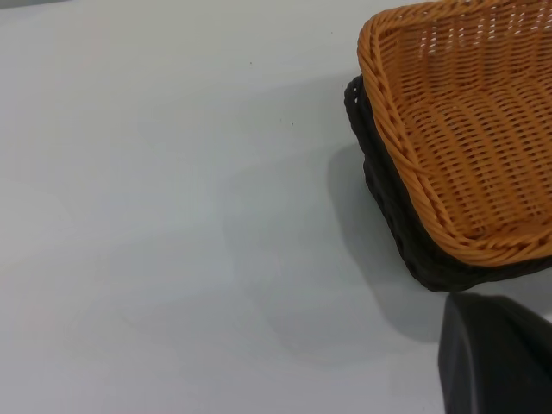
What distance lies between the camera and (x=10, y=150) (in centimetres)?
43.7

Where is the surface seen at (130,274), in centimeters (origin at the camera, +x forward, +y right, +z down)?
(38.2, -10.9, 4.4)

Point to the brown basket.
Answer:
(474,137)

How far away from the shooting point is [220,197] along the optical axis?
0.414 m

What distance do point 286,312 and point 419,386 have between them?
10.1 centimetres

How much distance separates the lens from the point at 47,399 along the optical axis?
0.342m

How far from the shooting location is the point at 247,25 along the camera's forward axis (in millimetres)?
503

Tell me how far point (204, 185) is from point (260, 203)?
4.7 centimetres

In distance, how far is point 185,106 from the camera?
1.490ft

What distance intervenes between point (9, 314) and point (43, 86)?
210mm

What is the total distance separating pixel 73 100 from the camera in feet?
1.518

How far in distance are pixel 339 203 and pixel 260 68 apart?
0.153 m

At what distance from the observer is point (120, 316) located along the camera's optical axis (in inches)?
14.47

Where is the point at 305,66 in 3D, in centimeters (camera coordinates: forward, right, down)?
(48.0, 2.2, -13.3)

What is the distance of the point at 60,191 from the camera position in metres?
0.416
